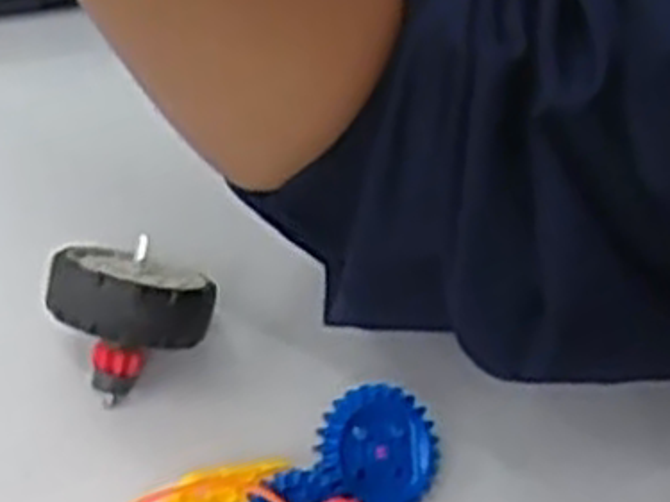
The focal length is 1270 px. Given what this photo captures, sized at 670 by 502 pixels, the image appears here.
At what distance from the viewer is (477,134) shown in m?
0.314

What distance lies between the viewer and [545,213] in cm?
32.1

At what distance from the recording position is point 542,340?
336 mm

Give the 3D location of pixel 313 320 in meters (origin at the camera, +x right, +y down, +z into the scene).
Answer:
(-0.007, 0.022, 0.409)

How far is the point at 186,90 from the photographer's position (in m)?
0.307

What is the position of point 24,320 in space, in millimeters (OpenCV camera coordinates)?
(-99, 22, 401)

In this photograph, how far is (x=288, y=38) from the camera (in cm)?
30.1

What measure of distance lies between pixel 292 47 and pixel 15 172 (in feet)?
0.540

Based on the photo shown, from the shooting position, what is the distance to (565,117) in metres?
0.312

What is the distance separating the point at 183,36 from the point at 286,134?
37 millimetres

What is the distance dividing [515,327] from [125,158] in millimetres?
167

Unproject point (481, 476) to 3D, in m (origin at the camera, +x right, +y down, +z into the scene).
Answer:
(0.045, 0.069, 0.389)

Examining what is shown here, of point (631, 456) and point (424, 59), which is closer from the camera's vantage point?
point (424, 59)

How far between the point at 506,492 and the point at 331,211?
0.376 ft

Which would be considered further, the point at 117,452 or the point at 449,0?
the point at 117,452

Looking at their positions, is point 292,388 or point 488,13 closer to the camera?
point 488,13

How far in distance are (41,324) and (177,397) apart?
50 mm

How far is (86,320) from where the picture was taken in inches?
14.22

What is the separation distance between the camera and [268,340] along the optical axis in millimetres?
405

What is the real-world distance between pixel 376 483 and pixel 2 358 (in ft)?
0.406

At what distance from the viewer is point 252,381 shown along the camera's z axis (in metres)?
0.397
